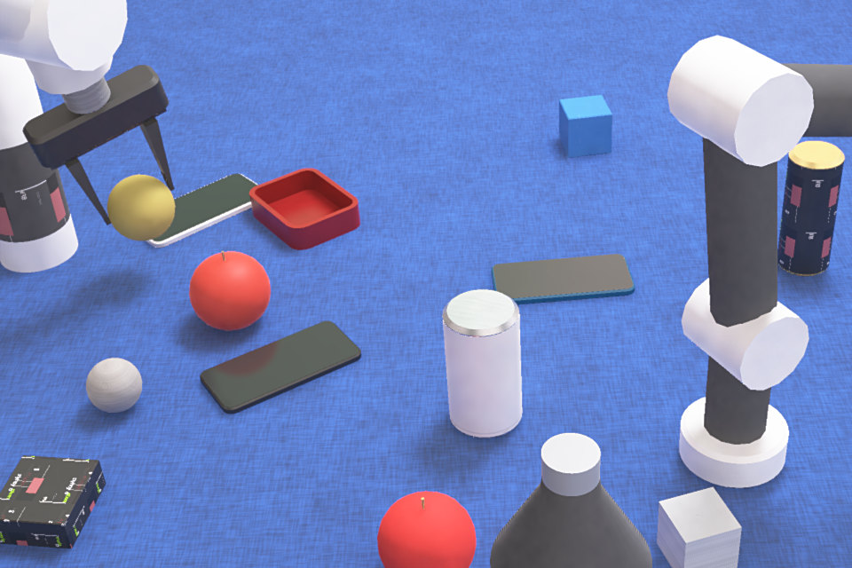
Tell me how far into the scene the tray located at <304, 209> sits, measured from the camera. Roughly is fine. ~1.4 metres
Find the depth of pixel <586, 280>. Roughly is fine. ~1.3 metres
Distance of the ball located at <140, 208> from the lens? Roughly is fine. ~1.3 metres
